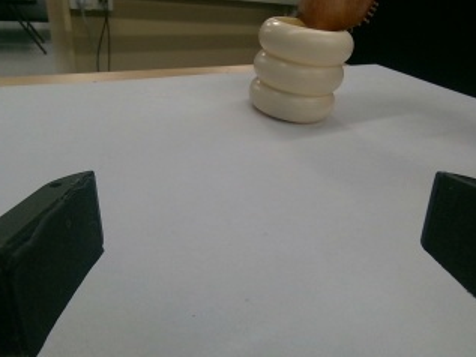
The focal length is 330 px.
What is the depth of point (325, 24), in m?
0.338
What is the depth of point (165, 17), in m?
1.516
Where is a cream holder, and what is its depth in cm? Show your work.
Position in the image: (302, 56)
Edges: (285, 118), (309, 28)
Apparent size = sqrt((309 - 285)**2 + (118 - 28)**2) = 93 px
True size ~ 9.4 cm
Depth = focal length * true size / apparent size = 330 * 9.4 / 93 = 33.4 cm
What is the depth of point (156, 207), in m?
0.225
